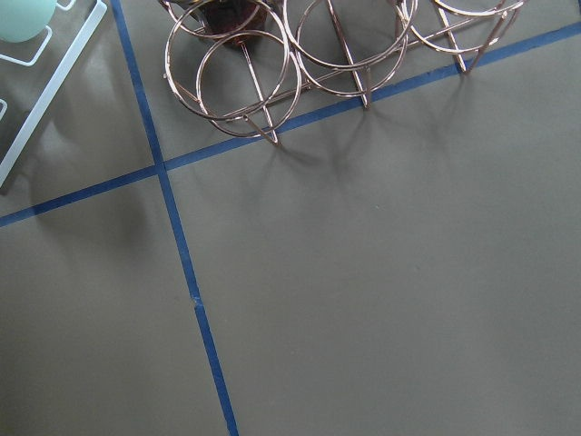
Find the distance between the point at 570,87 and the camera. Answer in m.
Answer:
0.354
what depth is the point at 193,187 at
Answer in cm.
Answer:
41.0
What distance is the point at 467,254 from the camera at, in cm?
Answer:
36.8
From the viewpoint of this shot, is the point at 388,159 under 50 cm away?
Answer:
Yes.
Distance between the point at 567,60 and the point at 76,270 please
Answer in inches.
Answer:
19.5
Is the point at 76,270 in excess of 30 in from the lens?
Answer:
No.
